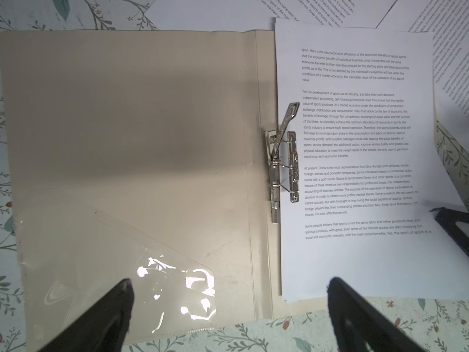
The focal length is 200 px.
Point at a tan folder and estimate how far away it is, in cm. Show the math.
Pixel: (140, 115)
Opposite edges: (13, 193), (267, 167)
Span in the image = √((267 - 13)² + (193 - 167)²) = 255 px
Actual span ≈ 26.0 cm
Distance from the camera = focal length × actual span / span in the image = 200 × 26.0 / 255 = 20.4 cm
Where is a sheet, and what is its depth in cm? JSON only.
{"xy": [360, 230], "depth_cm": 24.5}
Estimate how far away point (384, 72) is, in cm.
24.6
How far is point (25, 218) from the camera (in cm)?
19.7
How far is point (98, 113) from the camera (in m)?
0.20
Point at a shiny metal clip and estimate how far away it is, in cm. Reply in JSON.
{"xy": [274, 136], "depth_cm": 22.8}
